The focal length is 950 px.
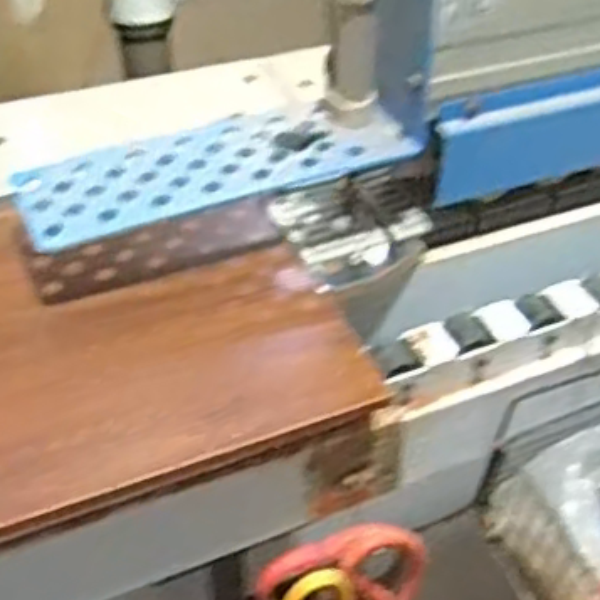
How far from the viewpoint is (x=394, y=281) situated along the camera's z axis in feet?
1.993

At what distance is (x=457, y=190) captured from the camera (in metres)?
0.610

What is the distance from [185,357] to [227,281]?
74 mm

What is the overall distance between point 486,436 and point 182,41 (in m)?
0.729

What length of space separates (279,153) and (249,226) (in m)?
0.064

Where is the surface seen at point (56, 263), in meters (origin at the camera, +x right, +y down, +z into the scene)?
(-0.143, -0.020, 0.588)

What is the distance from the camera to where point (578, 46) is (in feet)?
1.984

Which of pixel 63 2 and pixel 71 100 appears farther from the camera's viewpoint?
pixel 63 2

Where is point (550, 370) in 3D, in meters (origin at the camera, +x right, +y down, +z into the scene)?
(0.156, 0.044, 0.578)

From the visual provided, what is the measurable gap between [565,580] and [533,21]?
0.342 meters

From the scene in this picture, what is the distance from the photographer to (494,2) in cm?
55.5

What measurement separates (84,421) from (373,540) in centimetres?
19.2

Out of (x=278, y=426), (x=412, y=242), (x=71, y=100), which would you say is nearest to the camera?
(x=278, y=426)

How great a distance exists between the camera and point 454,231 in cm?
64.1

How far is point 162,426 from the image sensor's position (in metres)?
0.491

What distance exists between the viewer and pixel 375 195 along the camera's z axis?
2.135ft

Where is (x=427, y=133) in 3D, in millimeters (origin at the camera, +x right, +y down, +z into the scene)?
(78, -99, 579)

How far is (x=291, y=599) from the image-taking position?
57.2cm

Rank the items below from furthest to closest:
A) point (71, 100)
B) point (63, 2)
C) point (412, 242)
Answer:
1. point (63, 2)
2. point (71, 100)
3. point (412, 242)

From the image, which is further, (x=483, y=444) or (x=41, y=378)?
(x=483, y=444)

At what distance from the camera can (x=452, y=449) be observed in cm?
58.7

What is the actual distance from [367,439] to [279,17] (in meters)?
0.708
